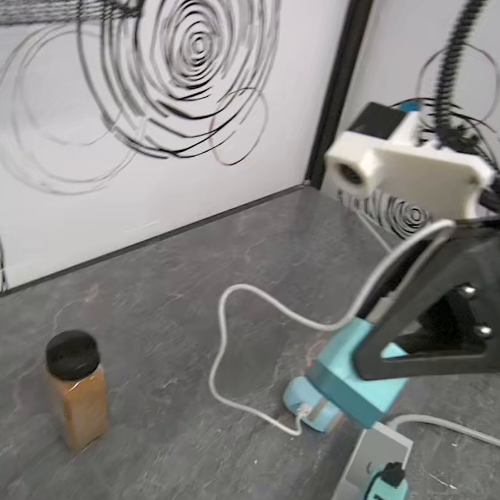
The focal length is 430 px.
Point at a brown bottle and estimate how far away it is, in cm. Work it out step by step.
Position in the image: (73, 353)
Endpoints: (53, 396), (105, 385)
Apparent size = √((105 − 53)² + (396 − 385)²) = 53 px
Physical size ≈ 4.2 cm
Distance from the camera = focal length × physical size ÷ apparent size = 430 × 4.2 ÷ 53 = 34.1 cm
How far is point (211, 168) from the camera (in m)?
0.704
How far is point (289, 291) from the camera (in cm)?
59.3
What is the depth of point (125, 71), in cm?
53.7
